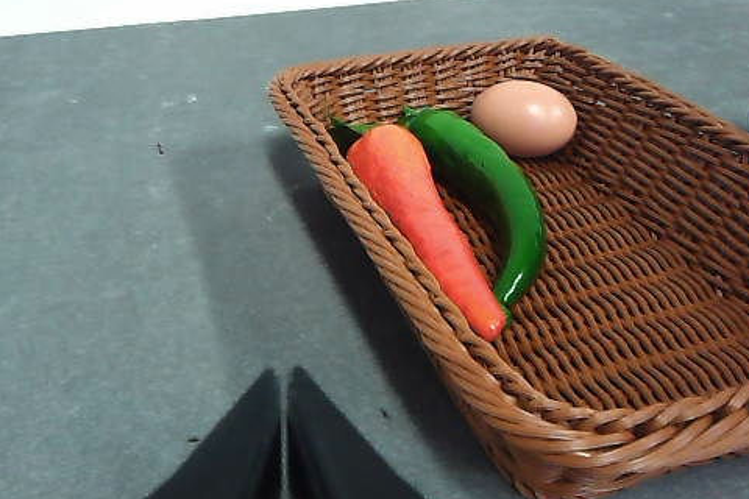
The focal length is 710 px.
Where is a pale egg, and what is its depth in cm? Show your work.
Pixel: (523, 116)
Endpoints: (492, 86), (562, 146)
Apparent size = sqrt((562 - 492)^2 + (146 - 86)^2) = 92 px
True size: about 5.3 cm
Distance = focal length * true size / apparent size = 710 * 5.3 / 92 = 40.9 cm
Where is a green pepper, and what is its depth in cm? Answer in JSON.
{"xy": [492, 187], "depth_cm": 35.0}
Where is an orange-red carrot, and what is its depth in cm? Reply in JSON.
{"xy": [422, 219], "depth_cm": 31.6}
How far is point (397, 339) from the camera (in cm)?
31.3
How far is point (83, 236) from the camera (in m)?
0.393
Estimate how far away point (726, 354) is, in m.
0.282
